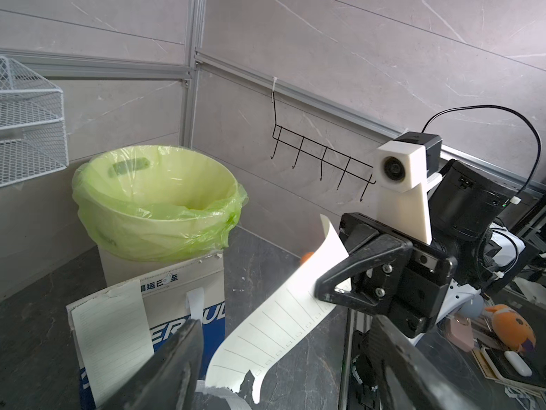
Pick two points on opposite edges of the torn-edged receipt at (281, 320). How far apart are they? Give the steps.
True size ≈ 12.5 cm
Opposite edges: (230, 388), (341, 243)
Size in pixels = √((341 - 230)² + (388 - 243)²) = 183 px
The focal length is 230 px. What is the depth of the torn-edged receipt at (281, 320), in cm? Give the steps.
Depth = focal length × true size / size in pixels = 230 × 12.5 / 183 = 15.7 cm
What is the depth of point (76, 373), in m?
0.418
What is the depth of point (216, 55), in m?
0.705
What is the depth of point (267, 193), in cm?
84.9
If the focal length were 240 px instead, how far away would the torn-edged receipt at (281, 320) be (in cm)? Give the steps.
Depth = focal length × true size / size in pixels = 240 × 12.5 / 183 = 16.4 cm
